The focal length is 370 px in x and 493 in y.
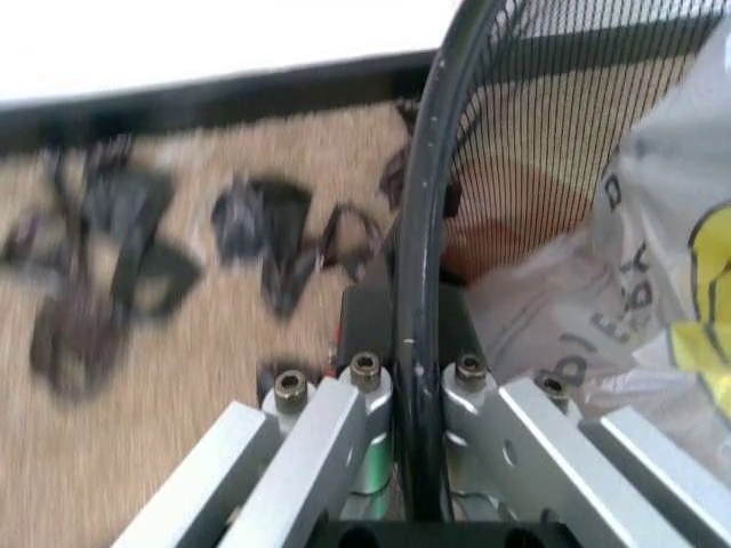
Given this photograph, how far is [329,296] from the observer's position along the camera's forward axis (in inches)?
13.38

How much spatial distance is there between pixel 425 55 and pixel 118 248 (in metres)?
0.287

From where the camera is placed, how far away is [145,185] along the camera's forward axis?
31.1 centimetres

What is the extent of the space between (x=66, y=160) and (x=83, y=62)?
94 mm

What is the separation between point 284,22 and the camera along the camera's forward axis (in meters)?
0.259

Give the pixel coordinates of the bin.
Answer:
[537,103]

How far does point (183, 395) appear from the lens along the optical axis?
0.293m

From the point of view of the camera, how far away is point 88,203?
0.298 m

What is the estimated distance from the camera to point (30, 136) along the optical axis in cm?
26.7

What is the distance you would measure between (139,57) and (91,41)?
26mm

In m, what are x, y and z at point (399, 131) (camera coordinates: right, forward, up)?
(0.037, 0.382, 0.112)

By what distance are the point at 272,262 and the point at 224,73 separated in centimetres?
11.9

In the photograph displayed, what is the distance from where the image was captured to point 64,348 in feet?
0.917

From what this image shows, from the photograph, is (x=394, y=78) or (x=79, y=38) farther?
(x=394, y=78)

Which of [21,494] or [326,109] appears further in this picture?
[326,109]

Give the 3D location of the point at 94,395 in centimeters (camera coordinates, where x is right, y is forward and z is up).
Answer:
(-20.4, 27.9, -6.7)

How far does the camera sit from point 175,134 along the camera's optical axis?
31.3 cm
